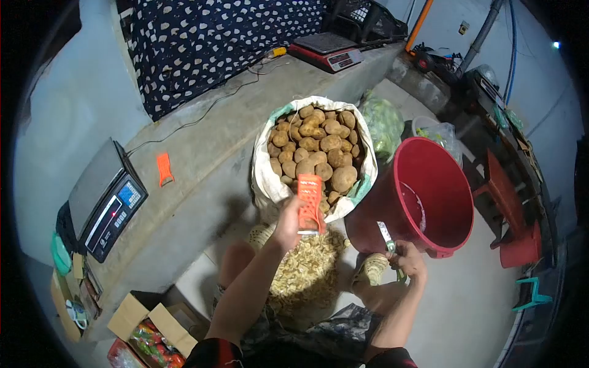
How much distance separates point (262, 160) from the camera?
18.58 inches

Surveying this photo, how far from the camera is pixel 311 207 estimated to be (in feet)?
1.320

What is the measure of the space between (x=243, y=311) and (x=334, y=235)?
2.306 ft

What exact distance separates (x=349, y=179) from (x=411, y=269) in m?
0.291

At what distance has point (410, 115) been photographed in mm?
1474

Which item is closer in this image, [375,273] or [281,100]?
[281,100]

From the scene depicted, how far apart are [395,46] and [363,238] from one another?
188.2cm

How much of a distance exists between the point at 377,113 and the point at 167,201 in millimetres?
1172

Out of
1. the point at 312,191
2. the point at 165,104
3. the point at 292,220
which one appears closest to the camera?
the point at 292,220

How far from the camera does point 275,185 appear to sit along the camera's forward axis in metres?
0.479

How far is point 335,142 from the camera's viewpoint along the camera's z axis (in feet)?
1.862

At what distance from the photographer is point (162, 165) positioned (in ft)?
1.670

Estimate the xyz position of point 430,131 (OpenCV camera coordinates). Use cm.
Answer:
(101.0, -40.4, 119.6)

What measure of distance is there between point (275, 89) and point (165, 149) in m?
0.507

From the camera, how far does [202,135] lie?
1.905 feet

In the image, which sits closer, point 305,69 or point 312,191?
point 312,191

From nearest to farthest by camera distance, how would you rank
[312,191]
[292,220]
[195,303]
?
[292,220], [312,191], [195,303]

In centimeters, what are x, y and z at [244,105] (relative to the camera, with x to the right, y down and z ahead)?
(-22.3, -29.8, 66.4)

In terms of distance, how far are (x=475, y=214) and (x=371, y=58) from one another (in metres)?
1.430

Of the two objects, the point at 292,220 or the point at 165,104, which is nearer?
the point at 292,220

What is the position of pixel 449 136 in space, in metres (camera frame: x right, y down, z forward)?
(1.175, -0.366, 1.136)

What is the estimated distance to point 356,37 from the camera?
873mm

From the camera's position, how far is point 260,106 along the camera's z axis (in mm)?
668
